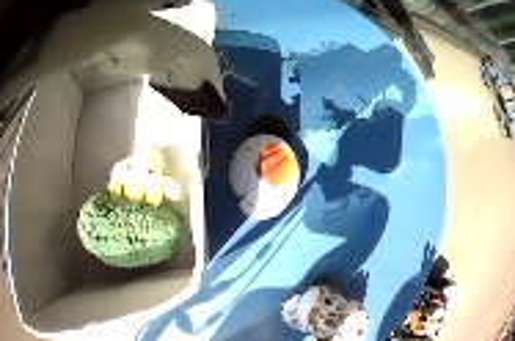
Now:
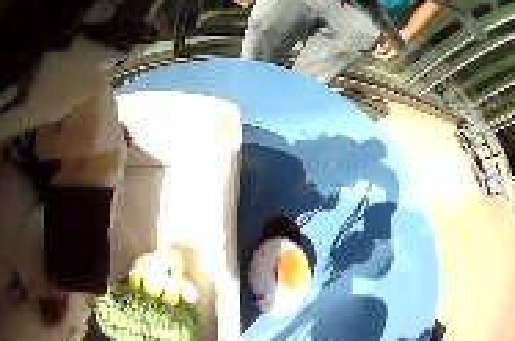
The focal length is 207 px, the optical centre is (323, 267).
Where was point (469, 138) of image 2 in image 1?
[493, 75]
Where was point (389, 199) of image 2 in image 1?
[398, 108]
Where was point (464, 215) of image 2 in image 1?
[479, 152]
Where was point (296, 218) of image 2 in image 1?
[286, 117]
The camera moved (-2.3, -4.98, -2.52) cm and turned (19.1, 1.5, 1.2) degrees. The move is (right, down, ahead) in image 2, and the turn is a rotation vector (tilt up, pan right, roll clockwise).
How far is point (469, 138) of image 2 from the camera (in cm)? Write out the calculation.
Same point in image 1: (493, 75)
Lens distortion: too large to triangulate
Depth by eye ~ 344.5 cm
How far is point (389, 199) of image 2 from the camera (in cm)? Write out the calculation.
Same point in image 1: (398, 108)
Lens distortion: too large to triangulate
Depth by eye ~ 55.9 cm
